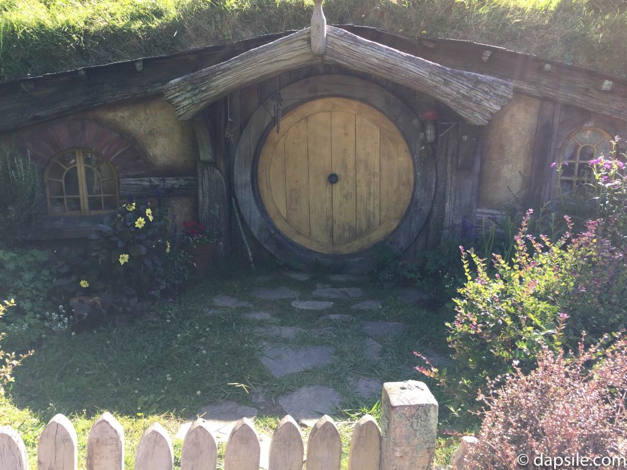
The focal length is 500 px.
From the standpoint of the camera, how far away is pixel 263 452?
2709 mm

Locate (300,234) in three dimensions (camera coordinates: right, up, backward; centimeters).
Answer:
(-15, 0, -606)

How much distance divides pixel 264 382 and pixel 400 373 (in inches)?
38.0

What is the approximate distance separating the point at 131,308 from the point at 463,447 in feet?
10.6

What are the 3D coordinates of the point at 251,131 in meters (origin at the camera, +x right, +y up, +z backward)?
(-0.70, 1.19, -5.74)

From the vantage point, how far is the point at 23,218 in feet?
16.0

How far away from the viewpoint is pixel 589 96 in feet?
15.9

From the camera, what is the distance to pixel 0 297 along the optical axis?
425cm

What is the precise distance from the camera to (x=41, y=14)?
6090 mm

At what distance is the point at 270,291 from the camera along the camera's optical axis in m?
5.24

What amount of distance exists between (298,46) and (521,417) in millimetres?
3525

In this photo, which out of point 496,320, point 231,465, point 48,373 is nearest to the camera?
point 231,465

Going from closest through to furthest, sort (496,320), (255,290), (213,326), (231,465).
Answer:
1. (231,465)
2. (496,320)
3. (213,326)
4. (255,290)

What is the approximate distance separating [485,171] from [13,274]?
4.68m

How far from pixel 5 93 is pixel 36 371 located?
3002 millimetres

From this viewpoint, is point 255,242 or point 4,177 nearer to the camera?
point 4,177

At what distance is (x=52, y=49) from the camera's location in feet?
19.3

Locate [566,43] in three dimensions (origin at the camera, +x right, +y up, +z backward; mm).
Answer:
(2860, 2162, -5668)

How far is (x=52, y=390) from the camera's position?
10.7 feet

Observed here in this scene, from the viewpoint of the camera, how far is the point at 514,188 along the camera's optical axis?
17.4 feet

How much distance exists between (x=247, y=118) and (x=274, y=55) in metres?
1.42

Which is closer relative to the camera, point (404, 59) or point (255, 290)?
point (404, 59)

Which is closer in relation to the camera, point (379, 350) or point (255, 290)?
point (379, 350)
